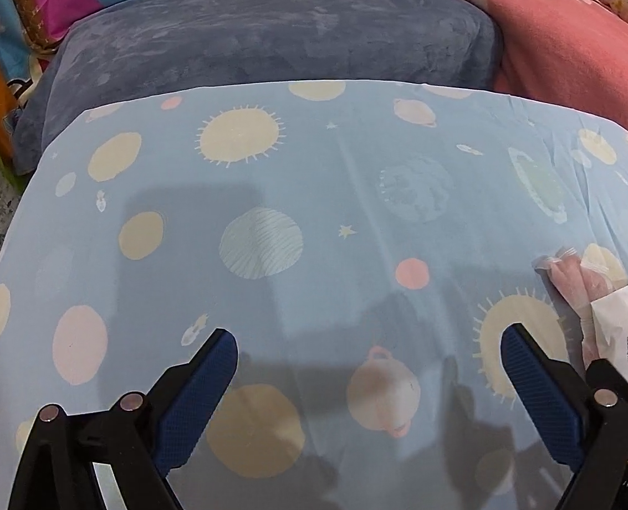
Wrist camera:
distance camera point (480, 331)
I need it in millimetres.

159 mm.

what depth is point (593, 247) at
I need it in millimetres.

181 mm.

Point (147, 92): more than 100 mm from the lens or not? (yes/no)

Yes.

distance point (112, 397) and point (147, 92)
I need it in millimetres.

287 mm.

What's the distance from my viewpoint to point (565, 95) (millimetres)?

365 mm.

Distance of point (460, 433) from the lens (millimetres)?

135 mm.

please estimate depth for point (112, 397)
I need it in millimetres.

147 mm.

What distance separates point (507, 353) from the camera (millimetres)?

103 mm.

